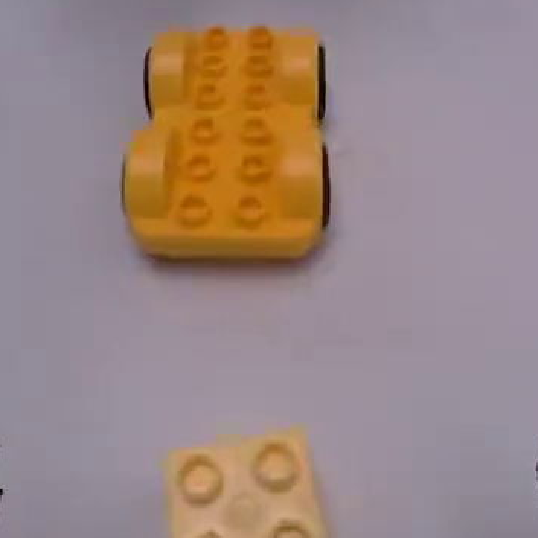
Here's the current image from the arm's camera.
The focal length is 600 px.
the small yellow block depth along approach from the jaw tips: 16 millimetres
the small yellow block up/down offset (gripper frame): down 35 millimetres
